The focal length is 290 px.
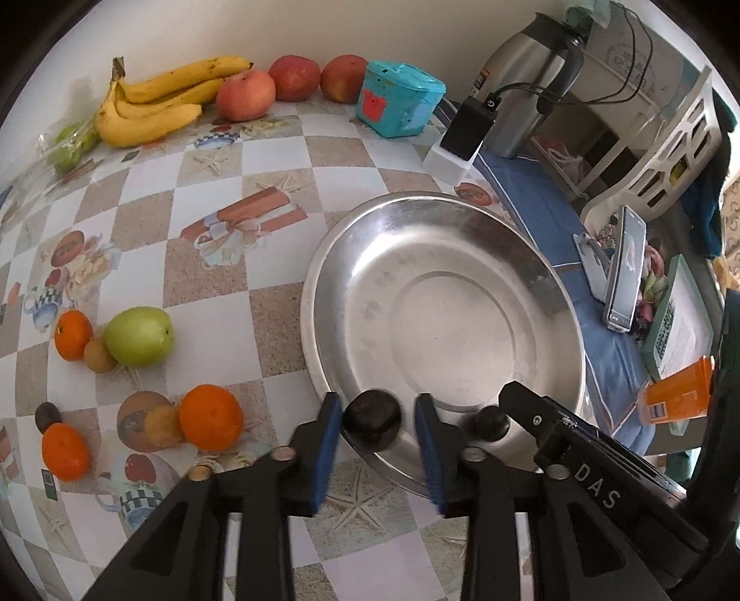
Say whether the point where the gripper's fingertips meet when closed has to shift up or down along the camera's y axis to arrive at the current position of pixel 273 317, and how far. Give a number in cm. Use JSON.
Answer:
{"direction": "up", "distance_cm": 4.0}

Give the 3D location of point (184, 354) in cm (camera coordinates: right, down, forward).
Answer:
(-12.3, 1.9, 15.4)

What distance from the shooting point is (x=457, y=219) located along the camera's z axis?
23.1cm

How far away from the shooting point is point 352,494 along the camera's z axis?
0.152m

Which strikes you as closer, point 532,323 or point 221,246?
point 221,246

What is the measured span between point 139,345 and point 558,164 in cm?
68.5

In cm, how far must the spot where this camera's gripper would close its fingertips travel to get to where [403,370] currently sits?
6.3

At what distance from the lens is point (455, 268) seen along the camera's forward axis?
236 millimetres

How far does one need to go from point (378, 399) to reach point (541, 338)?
7.59 inches

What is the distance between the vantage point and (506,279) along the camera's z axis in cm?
24.6

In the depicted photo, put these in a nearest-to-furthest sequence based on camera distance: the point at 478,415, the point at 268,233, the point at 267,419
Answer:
the point at 267,419
the point at 478,415
the point at 268,233

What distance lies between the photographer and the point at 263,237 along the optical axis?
198 mm

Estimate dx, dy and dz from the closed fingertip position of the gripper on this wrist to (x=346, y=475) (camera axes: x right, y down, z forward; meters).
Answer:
(-0.017, 0.056, 0.025)

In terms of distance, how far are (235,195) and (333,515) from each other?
253mm

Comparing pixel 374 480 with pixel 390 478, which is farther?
pixel 374 480

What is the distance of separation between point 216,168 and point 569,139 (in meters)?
0.844

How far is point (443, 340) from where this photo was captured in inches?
8.19

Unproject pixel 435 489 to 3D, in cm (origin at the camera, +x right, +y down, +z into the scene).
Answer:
(1.7, 4.5, 6.8)

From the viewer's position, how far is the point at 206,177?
0.204m

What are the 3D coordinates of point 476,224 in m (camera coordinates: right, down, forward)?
(0.092, -0.091, 0.235)

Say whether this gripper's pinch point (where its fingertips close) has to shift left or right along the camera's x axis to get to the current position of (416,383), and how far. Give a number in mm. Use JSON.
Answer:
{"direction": "right", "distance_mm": 28}

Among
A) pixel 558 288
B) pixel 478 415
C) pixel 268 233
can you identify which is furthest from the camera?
pixel 558 288

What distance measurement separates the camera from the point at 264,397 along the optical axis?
160mm

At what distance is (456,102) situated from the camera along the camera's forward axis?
1.249 feet

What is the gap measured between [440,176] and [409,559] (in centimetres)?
35.5

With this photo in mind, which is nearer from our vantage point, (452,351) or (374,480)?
(374,480)

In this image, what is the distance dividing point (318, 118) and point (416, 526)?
417 millimetres
